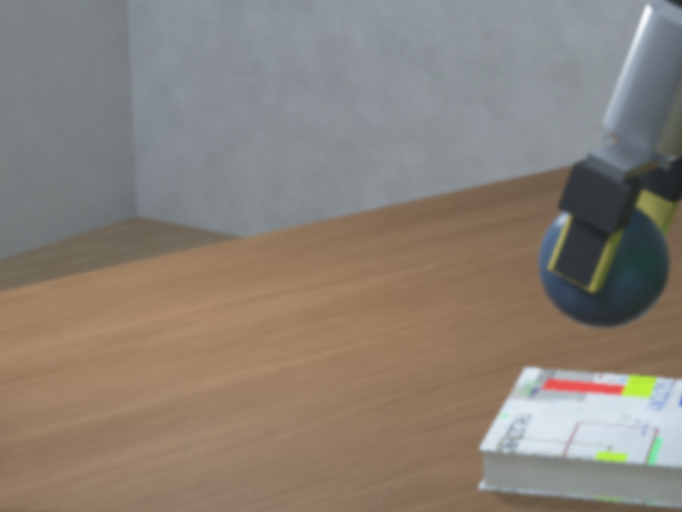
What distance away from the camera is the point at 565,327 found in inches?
50.93

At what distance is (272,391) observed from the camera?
1.19m

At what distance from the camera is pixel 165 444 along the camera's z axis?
110.7 centimetres

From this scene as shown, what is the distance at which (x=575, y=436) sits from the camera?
3.442 ft

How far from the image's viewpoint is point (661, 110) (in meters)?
0.83

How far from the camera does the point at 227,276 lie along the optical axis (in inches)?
55.53

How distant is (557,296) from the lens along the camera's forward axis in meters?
0.88

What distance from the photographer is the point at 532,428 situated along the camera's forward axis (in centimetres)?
106.1
